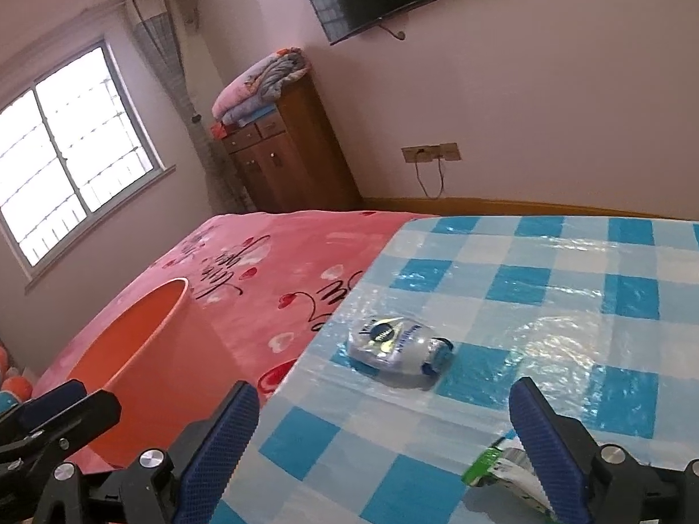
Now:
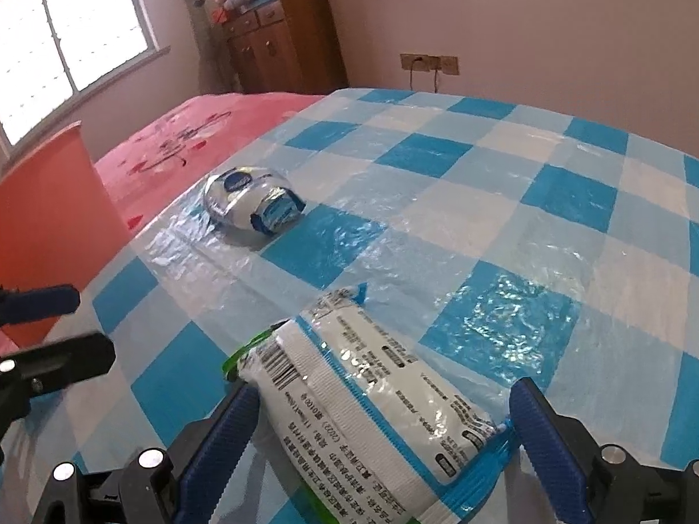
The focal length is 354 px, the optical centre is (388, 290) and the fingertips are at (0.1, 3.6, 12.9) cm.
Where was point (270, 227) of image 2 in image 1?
[436, 369]
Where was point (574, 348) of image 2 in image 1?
[661, 403]
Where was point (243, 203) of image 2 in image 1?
[409, 355]
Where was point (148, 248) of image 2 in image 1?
[305, 398]
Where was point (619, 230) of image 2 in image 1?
[666, 314]
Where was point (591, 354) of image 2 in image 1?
[670, 404]
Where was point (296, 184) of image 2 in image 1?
[438, 329]
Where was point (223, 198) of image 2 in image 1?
[375, 348]
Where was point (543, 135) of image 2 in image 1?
[594, 246]
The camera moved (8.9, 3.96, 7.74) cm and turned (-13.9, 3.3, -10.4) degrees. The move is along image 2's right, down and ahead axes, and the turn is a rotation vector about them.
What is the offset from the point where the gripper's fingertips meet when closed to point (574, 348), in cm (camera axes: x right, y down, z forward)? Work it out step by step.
Match in image 1: (661, 403)
Lens distortion: too large to triangulate
Estimated depth ≈ 13.2 cm
Right of the camera ≈ 7.8 cm
Down from the camera ≈ 2.5 cm
Offset = (right, down, depth) - fingertips = (7.8, 2.5, 13.2) - (0.1, 3.6, 12.9) = (7.7, -1.1, 0.3) cm
If I closed now, would that point be between the fingertips? no
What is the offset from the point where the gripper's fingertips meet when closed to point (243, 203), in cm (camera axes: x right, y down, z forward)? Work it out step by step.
Match in image 1: (409, 355)
Lens distortion: too large to triangulate
Estimated depth ≈ 20.4 cm
Right of the camera ≈ -9.1 cm
Down from the camera ≈ -5.4 cm
Offset = (right, down, depth) - fingertips = (-9.1, -5.4, 20.4) - (0.1, 3.6, 12.9) = (-9.2, -9.0, 7.5) cm
If I closed now, would that point be between the fingertips? no
